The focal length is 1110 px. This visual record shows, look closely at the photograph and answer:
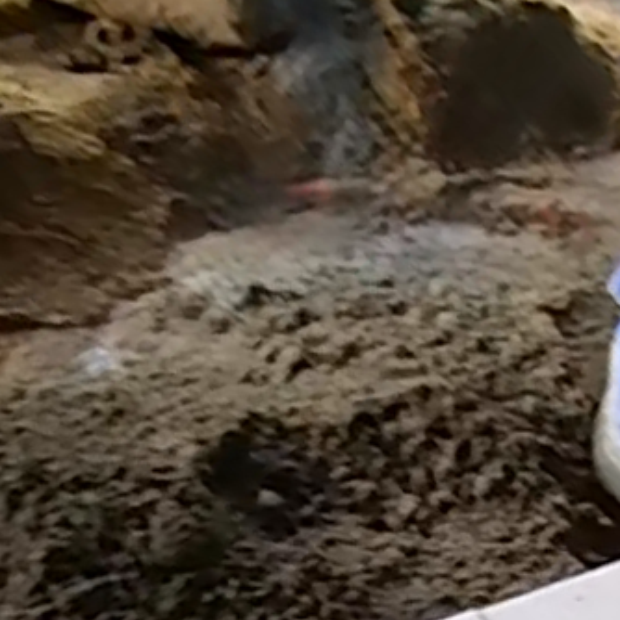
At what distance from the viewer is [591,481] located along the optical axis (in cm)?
95.3

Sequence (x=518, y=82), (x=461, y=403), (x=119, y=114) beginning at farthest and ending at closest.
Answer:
1. (x=518, y=82)
2. (x=119, y=114)
3. (x=461, y=403)

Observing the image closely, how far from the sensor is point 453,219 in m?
1.443

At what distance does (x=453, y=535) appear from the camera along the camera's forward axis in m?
0.890

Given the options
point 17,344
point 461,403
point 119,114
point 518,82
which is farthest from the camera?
point 518,82

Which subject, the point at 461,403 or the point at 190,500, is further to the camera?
the point at 461,403

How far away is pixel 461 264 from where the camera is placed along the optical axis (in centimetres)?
135.7

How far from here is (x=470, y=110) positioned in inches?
62.84

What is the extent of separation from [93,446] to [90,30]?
0.779 meters

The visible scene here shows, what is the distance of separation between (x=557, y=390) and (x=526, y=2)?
0.788 m

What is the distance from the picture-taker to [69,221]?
132.1cm

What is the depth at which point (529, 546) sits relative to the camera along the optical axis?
877 mm

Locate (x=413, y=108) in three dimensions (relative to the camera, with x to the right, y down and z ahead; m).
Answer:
(0.141, -0.268, 1.529)

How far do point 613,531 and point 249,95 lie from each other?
2.684 feet

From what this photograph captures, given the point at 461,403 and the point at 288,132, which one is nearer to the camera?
the point at 461,403

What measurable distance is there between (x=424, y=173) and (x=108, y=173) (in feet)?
1.324

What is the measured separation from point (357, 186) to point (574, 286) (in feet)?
1.280

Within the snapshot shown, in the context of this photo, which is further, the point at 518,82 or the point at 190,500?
the point at 518,82

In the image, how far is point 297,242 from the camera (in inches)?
55.33

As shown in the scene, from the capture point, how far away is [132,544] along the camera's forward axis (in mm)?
823

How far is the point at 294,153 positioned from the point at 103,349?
16.41 inches

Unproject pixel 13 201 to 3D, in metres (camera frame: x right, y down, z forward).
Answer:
(-0.321, -0.115, 1.286)

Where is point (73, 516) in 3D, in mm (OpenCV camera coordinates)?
(-176, 155, 836)
